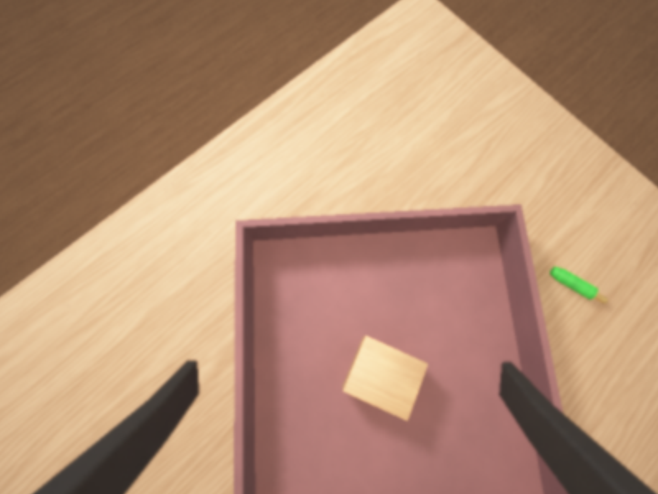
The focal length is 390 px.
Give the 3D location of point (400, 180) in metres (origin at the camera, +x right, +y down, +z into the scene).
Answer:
(0.060, -0.055, 0.318)

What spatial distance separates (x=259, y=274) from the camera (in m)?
0.30

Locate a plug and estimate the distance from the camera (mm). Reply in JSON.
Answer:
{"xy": [576, 284], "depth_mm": 283}

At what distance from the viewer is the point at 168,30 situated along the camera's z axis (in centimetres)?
125.5

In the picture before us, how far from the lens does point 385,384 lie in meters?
0.25

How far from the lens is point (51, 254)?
108.7 cm

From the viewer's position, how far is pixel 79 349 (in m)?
0.29

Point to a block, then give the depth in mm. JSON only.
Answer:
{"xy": [385, 377], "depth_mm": 251}

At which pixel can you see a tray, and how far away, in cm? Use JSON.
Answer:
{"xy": [359, 452], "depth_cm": 26.8}

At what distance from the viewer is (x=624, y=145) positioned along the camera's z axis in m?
1.14

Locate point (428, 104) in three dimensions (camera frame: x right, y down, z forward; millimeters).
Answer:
(88, -125, 334)

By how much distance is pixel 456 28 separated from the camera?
0.35 metres

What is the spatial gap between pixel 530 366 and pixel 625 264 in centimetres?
12.5

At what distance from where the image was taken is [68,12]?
4.180 ft
